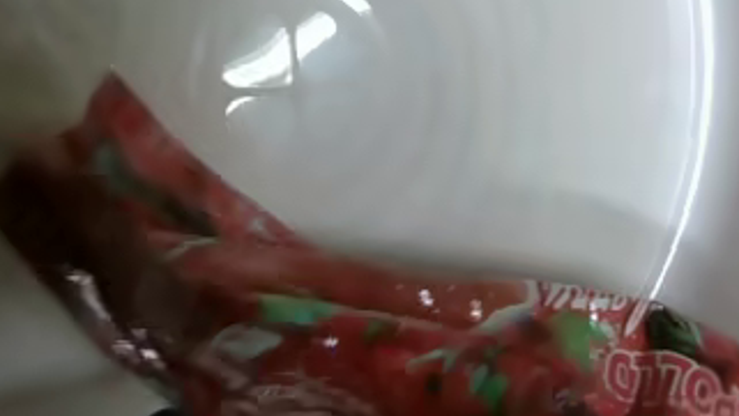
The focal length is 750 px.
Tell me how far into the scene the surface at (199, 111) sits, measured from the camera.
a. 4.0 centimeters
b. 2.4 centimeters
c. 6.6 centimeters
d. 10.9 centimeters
d.
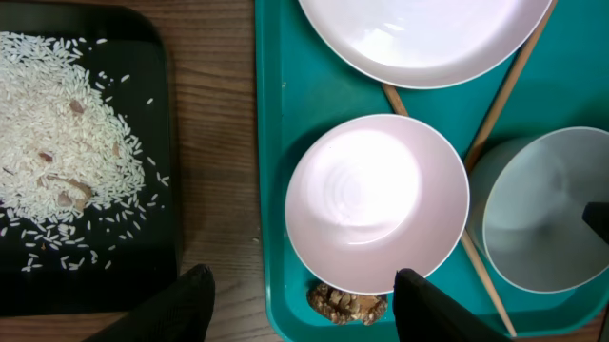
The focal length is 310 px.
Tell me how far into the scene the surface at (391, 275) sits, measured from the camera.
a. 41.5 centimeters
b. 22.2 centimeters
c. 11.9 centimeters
b.
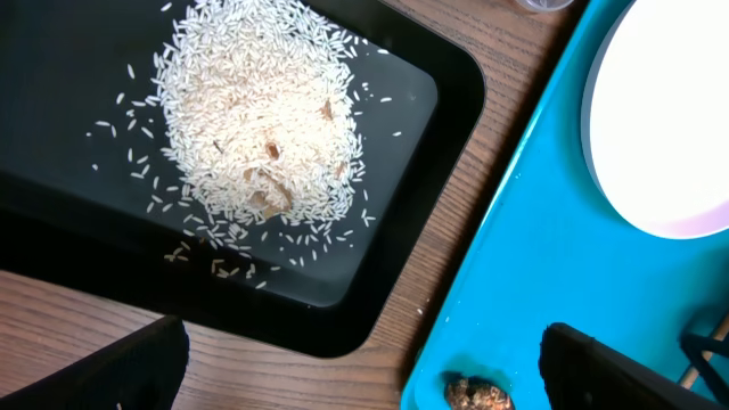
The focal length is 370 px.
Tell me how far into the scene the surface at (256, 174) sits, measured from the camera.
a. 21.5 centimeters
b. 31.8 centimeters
a.
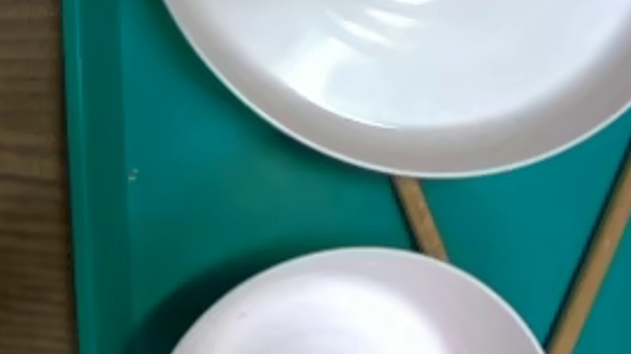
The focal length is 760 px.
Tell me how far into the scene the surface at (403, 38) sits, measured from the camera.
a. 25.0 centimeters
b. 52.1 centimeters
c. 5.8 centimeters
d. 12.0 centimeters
a.
